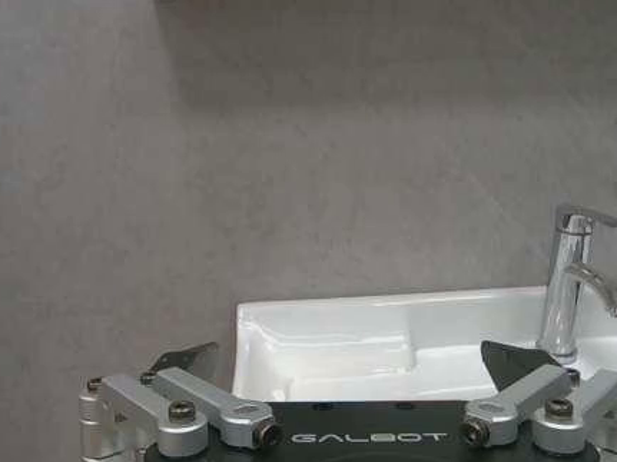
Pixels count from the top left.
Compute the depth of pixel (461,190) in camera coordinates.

0.705 metres or so.

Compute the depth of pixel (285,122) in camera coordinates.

0.668 metres or so.

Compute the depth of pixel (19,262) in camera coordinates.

0.684 metres or so.

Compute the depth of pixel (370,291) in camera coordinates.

0.726 metres or so.

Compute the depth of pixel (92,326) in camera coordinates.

0.710 metres or so.

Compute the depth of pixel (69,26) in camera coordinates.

0.628 metres or so.

